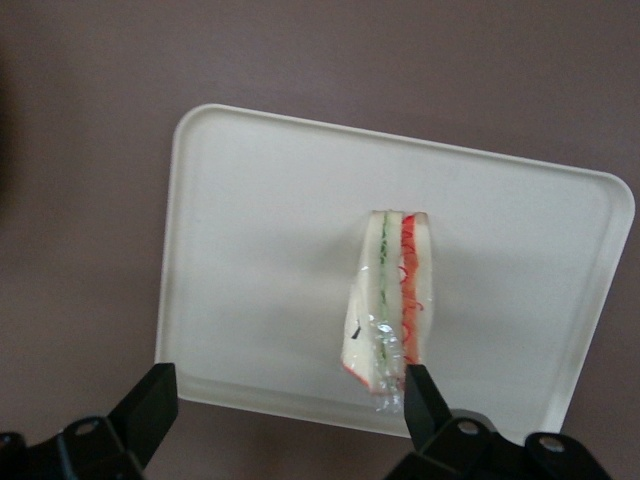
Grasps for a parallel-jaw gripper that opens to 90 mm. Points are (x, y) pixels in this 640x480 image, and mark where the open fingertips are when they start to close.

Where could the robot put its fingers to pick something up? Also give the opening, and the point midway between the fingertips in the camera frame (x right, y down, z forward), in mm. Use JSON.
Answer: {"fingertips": [[339, 288], [443, 311]], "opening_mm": 90, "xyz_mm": [58, 46, 328]}

